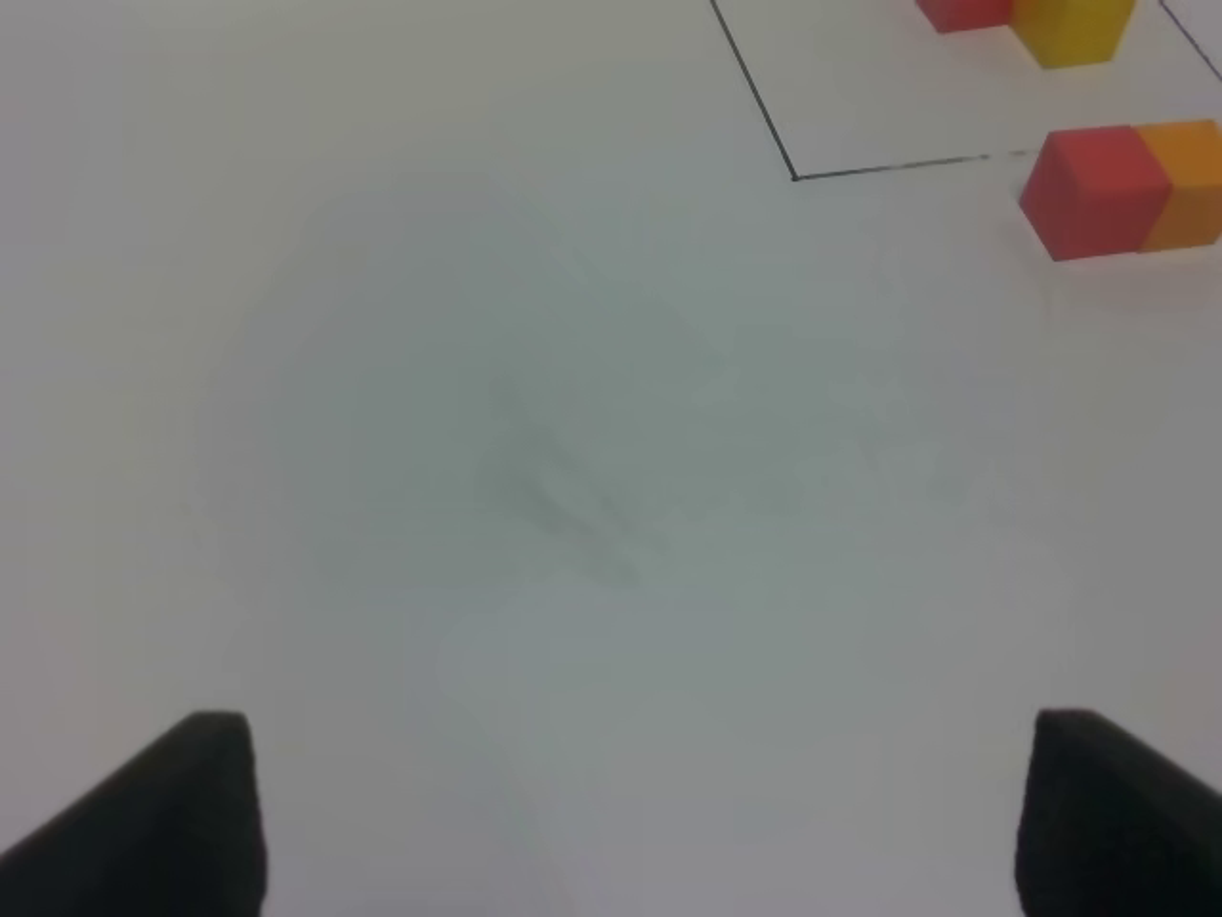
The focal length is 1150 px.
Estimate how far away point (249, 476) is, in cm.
36.9
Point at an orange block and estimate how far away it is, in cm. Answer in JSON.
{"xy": [1188, 182], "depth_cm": 42.1}
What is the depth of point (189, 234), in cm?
42.9
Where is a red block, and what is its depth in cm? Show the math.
Pixel: (1093, 190)
Endpoints: (1021, 200), (1171, 183)
Size in pixels = √((1171 − 1021)² + (200 − 183)²) = 151 px
Actual size ≈ 5.6 cm
Distance = focal length × actual size / size in pixels = 1150 × 5.6 / 151 = 42.6 cm
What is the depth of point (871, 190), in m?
0.468
